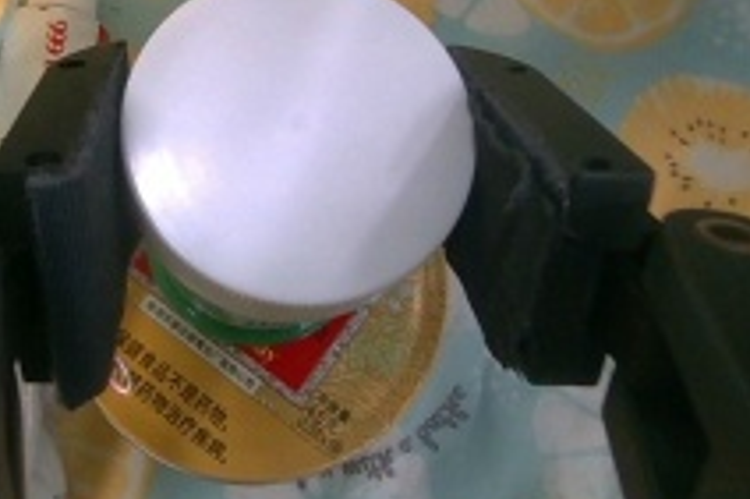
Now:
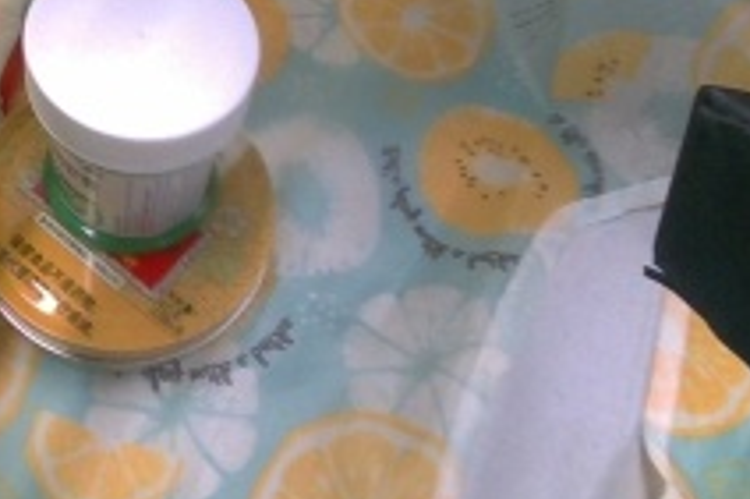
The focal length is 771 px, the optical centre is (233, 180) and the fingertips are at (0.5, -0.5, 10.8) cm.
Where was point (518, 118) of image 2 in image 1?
[745, 89]
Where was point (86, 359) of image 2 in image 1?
[220, 480]
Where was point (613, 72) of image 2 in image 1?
out of view
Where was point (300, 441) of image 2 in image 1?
out of view
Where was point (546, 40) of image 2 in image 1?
out of view
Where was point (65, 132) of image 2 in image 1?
[206, 288]
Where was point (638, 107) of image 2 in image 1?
out of view
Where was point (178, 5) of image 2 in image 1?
[333, 59]
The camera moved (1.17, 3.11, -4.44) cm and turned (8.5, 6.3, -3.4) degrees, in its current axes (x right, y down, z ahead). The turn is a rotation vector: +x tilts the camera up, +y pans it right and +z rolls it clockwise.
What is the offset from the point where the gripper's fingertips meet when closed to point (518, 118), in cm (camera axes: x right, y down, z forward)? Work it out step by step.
In image 1: (745, 89)
Lens distortion: small
With the camera's turn undone = (745, 89) rotated by (-8.5, -6.3, 3.4) degrees = (630, 232)
Shift in y = 232 - 118 = 114 px
Pixels from centre = 232 - 180 = 52 px
Depth = (focal length * move down - pixels from centre * move ahead) / shift = (771 * 3.11 - 52 * (-4.44)) / 114 = (2397.81 - (-230.88)) / 114 = 2628.69 / 114 = 23.1 cm
Right of the camera = (x - centre x) * depth / focal length = (518 - 233) * 23.1 / 771 = 8.5 cm
Down from the camera = (y - centre y) * depth / focal length = (118 - 180) * 23.1 / 771 = -1.9 cm
Offset = (right, down, depth) - fingertips = (8.5, -1.9, 23.1) - (0.5, -0.5, 10.8) = (8.0, -1.4, 12.3) cm
Would closing now pinch that exact spot? no
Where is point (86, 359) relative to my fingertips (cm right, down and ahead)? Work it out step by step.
In image 1: (220, 480)
Lens distortion: small
With the camera's turn undone = (220, 480) rotated by (-8.5, -6.3, 3.4) degrees = (108, 621)
Shift in y = 621 - 359 = 262 px
Pixels from centre = 621 - 180 = 441 px
Depth = (focal length * move down - pixels from centre * move ahead) / shift = (771 * 3.11 - 441 * (-4.44)) / 262 = (2397.81 - (-1958.04)) / 262 = 4355.85 / 262 = 16.6 cm
Right of the camera = (x - centre x) * depth / focal length = (86 - 233) * 16.6 / 771 = -3.2 cm
Down from the camera = (y - centre y) * depth / focal length = (359 - 180) * 16.6 / 771 = 3.9 cm
Offset = (right, down, depth) - fingertips = (-3.2, 3.9, 16.6) - (0.5, -0.5, 10.8) = (-3.7, 4.4, 5.8) cm
Would closing now pinch that exact spot? no
